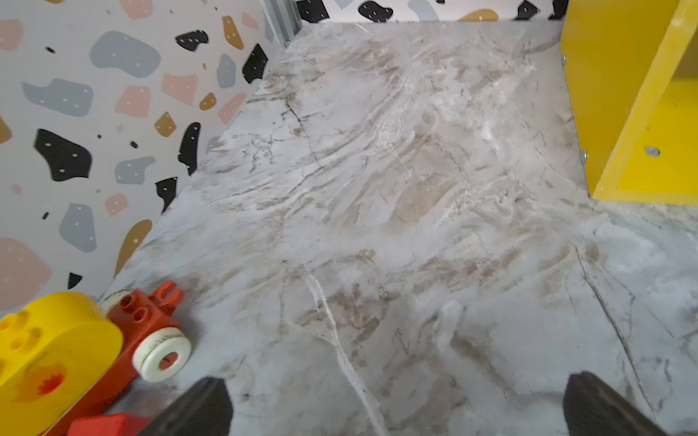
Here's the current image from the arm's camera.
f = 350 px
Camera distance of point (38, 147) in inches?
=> 11.8
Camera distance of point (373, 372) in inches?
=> 7.9
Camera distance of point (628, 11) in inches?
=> 6.9
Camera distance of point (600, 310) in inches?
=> 7.3
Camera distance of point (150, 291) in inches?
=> 10.8
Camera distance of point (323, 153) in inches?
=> 12.6
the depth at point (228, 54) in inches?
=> 17.4
